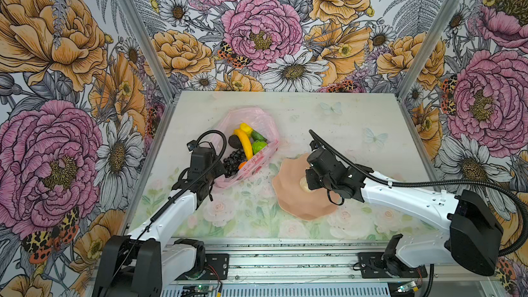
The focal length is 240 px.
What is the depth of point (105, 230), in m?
0.80
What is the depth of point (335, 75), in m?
1.18
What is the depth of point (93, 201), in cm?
75.2
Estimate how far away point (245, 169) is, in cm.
89.5
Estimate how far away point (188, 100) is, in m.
1.23
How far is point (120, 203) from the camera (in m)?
0.88
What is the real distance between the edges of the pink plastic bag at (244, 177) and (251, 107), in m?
0.29
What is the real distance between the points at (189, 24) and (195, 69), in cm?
22.9
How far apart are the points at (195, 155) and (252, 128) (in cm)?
36.0
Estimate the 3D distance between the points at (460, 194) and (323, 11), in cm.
85.9
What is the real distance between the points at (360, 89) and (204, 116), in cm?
80.5
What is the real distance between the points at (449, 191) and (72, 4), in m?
1.40
